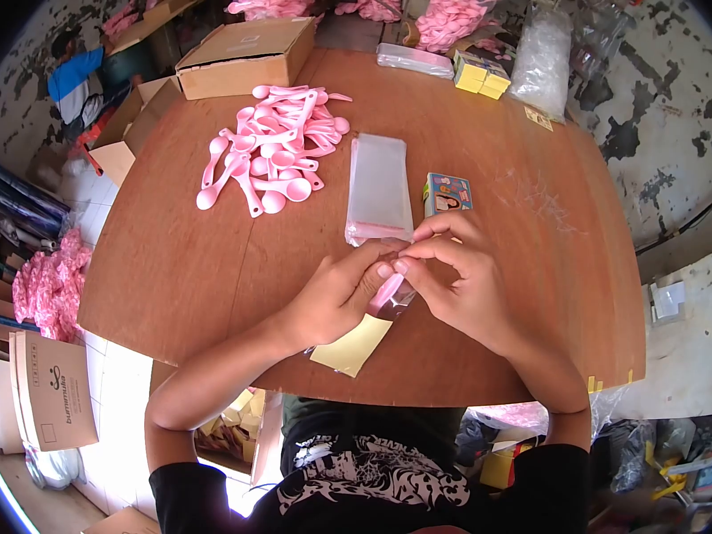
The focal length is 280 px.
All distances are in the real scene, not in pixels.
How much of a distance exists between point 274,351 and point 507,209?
16.69 inches

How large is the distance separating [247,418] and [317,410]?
0.52 meters

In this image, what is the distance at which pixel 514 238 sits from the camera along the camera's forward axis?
40.2 centimetres

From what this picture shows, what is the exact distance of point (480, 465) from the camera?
0.99m

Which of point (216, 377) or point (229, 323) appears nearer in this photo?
point (216, 377)

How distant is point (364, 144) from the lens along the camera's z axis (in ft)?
1.31

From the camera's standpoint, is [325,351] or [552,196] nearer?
[325,351]

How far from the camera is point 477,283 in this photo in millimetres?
206

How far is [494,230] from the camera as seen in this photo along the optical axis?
40.3 cm

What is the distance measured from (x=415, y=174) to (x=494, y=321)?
0.29m

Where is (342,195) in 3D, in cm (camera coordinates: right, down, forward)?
(-2.1, -10.4, 39.5)

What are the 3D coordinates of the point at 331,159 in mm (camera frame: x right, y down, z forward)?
(-41, -172, 419)

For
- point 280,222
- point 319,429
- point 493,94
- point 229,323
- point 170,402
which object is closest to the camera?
point 170,402

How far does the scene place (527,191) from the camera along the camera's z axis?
446 mm

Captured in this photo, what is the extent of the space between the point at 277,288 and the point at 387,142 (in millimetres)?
280

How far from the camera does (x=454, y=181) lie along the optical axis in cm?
37.1

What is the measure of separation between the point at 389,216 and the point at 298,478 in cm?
41.9

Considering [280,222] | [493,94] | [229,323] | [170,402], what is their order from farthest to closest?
[493,94]
[280,222]
[229,323]
[170,402]

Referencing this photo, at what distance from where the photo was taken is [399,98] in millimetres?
505

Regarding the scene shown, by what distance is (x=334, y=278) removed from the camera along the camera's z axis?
0.24m

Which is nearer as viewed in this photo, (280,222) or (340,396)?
(340,396)

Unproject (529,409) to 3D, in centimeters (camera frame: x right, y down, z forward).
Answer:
(40.2, 33.2, 48.7)

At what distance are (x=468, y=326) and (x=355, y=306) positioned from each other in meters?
0.10
